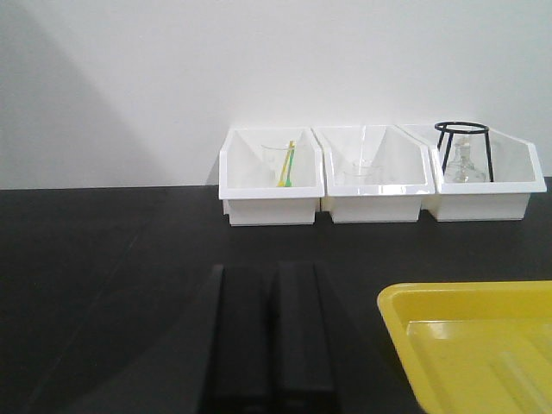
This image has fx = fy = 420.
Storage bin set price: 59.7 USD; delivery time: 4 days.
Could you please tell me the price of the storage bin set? The storage bin set costs 59.7 USD.
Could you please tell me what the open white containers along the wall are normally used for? They are normally used for holding and organising items.
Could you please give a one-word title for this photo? Workbench
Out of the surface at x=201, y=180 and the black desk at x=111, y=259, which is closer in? The black desk at x=111, y=259.
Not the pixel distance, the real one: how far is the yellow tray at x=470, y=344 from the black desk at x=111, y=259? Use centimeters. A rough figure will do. ~42 centimetres.
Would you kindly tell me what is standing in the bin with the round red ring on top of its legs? The ring is actually black rather than red, and it stands in the bin with a clear glass-like item.
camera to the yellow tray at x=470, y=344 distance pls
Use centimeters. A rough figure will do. ~39 centimetres.
